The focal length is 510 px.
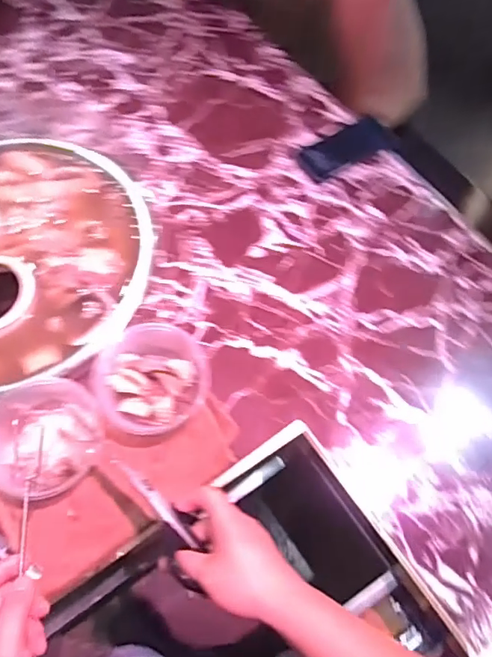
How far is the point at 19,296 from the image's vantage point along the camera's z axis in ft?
2.35

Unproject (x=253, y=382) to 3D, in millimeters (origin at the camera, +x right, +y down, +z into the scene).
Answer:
(9, 72, 671)

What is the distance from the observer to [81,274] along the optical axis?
735 mm

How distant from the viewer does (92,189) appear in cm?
81.0

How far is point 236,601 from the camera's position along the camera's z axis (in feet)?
1.37

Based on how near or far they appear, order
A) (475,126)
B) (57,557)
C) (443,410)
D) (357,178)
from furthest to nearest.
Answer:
(475,126), (357,178), (443,410), (57,557)

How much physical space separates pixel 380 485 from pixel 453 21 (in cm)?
198.8

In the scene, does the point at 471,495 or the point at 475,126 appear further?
the point at 475,126

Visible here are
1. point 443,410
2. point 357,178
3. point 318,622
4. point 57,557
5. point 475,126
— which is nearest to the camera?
point 318,622

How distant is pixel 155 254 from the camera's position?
75.5cm

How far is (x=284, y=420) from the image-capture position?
648 mm

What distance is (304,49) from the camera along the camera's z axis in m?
1.09

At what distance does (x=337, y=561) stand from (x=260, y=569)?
0.99 m

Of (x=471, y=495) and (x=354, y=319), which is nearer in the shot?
(x=471, y=495)

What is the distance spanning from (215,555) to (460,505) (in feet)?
1.07

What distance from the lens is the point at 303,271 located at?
0.73 meters

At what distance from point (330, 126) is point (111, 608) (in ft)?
4.01

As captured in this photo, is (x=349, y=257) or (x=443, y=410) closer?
(x=443, y=410)

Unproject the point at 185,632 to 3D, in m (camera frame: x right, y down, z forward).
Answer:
(-0.133, 0.663, 1.109)

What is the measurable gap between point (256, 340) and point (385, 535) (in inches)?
11.32

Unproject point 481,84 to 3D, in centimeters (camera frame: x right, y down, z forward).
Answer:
(93.7, -96.7, 202.1)

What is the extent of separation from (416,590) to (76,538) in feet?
1.32

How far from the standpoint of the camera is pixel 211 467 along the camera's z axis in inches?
24.59
